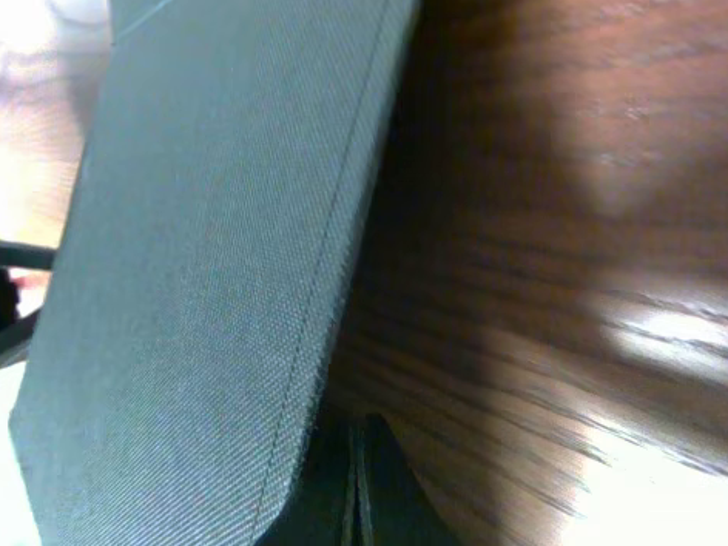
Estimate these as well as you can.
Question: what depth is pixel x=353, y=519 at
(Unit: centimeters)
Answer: Somewhere near 6 centimeters.

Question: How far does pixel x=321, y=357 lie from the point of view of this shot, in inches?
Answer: About 3 inches.

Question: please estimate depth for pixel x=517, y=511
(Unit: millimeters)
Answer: Its depth is about 111 millimeters.

